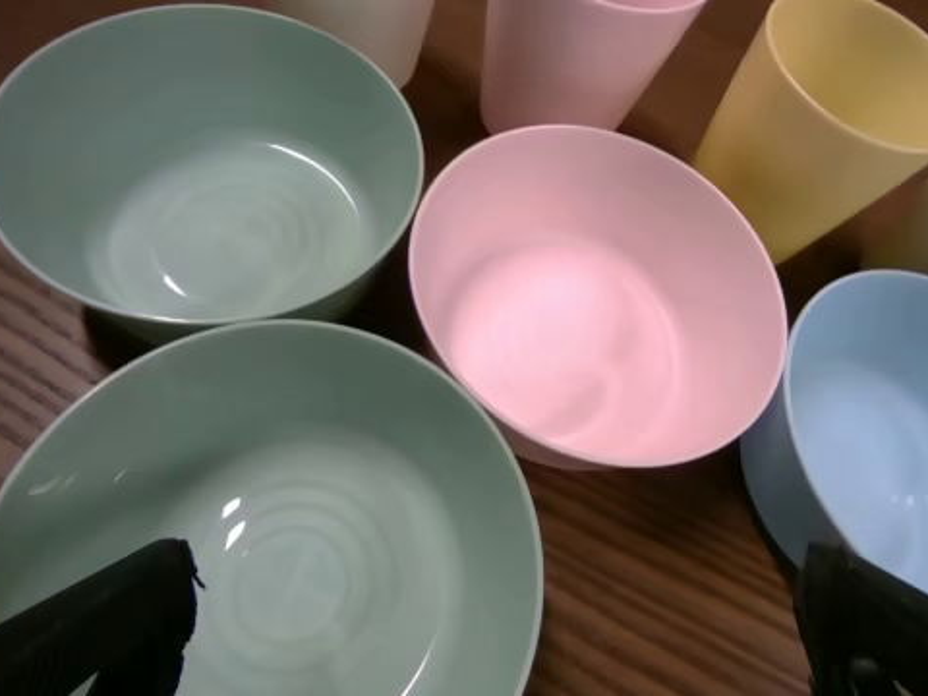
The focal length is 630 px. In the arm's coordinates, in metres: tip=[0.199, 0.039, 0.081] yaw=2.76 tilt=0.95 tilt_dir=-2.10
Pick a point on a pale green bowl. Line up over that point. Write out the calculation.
Pale green bowl: at (281, 443)
Where the gripper would land: (424, 618)
Error right in the image ≈ -0.047 m
Error up in the image ≈ 0.048 m
Image right, in the arm's axes = (cos(yaw), sin(yaw)) = (cos(2.76), sin(2.76)) = (-0.928, 0.372)
Image up, in the arm's axes = (-sin(yaw), cos(yaw)) = (-0.372, -0.928)
Move = error right × image right + error up × image up = -0.047 × (-0.928, 0.372) + 0.048 × (-0.372, -0.928) = (0.026, -0.062) m
New position = tip + move = (0.199, 0.039) + (0.026, -0.062) = (0.225, -0.023) m
Distance to move = √(0.026² + (-0.062)²) = 0.067 m
Lined up before moving (within 0.02 m)? 0.067 ≥ 0.02, so no
